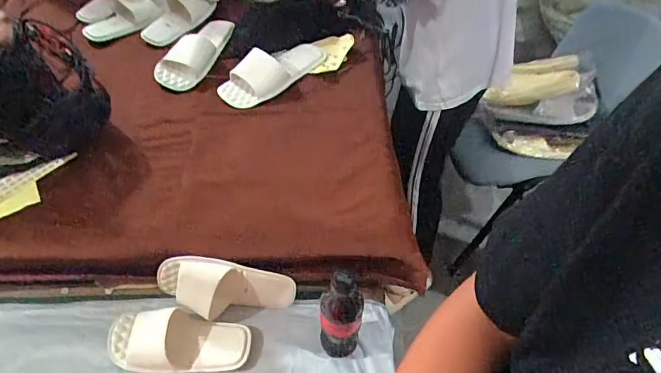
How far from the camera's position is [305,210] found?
827 mm

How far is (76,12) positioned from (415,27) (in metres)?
0.85

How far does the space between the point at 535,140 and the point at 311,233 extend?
30.81 inches

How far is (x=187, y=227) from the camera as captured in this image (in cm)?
80.0

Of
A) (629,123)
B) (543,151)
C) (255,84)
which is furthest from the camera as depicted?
(543,151)

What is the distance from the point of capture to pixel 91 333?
0.78 m

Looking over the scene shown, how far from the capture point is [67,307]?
2.618 feet

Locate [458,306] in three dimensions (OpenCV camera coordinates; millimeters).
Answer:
(116, 108, 411)

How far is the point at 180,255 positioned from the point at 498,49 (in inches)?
37.53

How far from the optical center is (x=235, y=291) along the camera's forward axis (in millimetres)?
782

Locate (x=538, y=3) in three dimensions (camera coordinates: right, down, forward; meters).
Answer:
(0.894, -0.784, 1.950)

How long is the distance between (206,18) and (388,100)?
1.933 feet

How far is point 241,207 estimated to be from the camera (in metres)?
0.81

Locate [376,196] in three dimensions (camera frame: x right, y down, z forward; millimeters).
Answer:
(88, 18, 866)

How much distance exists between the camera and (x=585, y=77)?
1.27 metres

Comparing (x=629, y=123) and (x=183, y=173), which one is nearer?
(x=629, y=123)

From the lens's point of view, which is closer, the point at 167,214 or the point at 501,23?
the point at 167,214

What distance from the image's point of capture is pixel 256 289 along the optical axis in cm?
77.4

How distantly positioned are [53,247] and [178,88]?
1.424 ft

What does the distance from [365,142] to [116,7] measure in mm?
764

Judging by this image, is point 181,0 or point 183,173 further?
point 181,0

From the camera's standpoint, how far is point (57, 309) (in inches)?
31.40

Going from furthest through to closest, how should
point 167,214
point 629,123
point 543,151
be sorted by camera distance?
1. point 543,151
2. point 167,214
3. point 629,123
